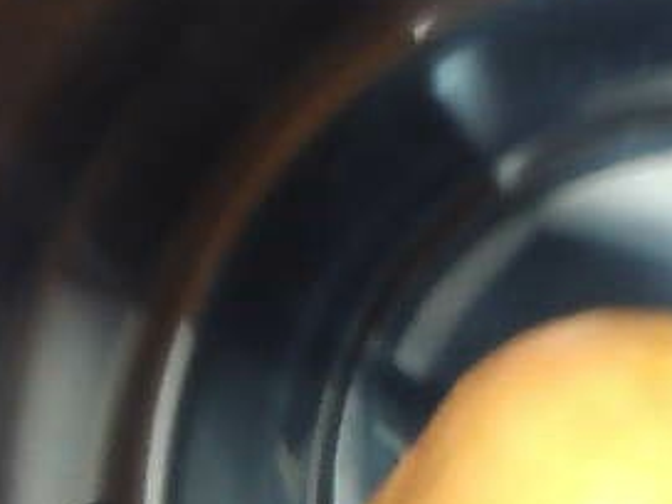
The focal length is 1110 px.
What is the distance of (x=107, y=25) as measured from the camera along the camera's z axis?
15.5cm

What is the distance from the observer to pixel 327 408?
7.94 inches

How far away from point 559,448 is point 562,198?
94 mm

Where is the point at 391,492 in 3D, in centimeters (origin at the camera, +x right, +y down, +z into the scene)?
(0.7, 2.9, 13.5)

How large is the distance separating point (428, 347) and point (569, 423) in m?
0.086

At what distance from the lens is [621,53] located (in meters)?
0.186

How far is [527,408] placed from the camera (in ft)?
0.405

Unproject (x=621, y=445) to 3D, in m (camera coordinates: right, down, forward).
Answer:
(0.030, 0.021, 0.116)

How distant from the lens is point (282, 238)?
7.59 inches

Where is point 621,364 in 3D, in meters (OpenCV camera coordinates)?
(0.032, 0.013, 0.123)

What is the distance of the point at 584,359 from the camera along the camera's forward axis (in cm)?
12.5

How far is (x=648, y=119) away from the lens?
0.641ft

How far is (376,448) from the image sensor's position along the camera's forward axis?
0.665ft

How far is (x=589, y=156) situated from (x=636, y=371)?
0.284 feet

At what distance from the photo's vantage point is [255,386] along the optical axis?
0.640 ft

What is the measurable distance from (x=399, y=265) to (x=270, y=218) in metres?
0.027
